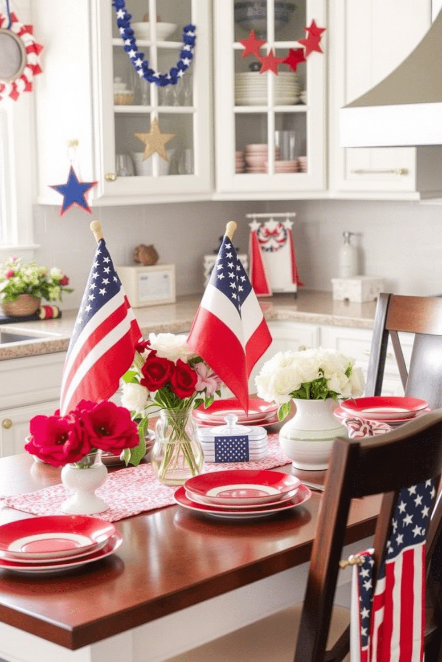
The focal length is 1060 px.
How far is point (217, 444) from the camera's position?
7.69ft

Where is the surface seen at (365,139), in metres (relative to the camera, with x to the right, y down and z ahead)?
(0.37, -0.49, 2.74)

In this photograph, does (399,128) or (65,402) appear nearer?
(65,402)

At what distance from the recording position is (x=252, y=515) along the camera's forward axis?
1913 mm

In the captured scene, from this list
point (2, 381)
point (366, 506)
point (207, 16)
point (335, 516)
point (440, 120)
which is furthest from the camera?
point (207, 16)

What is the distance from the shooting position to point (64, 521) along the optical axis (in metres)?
1.80

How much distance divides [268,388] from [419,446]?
72 centimetres

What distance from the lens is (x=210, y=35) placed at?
4.18m

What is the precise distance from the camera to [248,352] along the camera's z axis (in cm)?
234

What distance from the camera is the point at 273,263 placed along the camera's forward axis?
176 inches

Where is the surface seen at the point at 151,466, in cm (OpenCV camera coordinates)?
(-15, 30, 232)

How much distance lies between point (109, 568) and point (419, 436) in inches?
21.3

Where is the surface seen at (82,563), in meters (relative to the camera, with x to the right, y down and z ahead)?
(-0.22, 0.36, 1.65)

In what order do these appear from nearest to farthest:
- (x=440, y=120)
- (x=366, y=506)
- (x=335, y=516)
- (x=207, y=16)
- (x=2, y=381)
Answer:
(x=335, y=516) < (x=366, y=506) < (x=440, y=120) < (x=2, y=381) < (x=207, y=16)

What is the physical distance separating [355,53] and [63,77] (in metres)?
1.12

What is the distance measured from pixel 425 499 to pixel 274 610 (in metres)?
0.38

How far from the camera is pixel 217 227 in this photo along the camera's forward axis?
4.83 metres

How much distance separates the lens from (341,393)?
225 cm

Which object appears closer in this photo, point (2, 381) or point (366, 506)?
point (366, 506)

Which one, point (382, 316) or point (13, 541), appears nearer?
point (13, 541)

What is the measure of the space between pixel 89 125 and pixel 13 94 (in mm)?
326

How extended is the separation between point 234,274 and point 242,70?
2.17m

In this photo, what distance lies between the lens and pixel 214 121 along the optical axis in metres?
4.24
